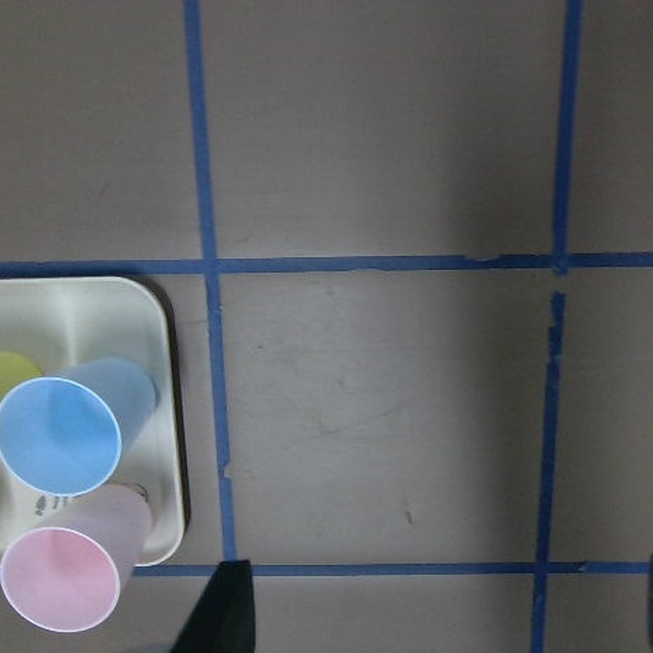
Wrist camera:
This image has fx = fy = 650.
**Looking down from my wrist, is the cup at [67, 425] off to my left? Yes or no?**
Yes.

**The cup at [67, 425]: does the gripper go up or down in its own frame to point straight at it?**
Down.

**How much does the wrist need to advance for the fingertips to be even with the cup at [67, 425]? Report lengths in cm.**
Approx. 26 centimeters.

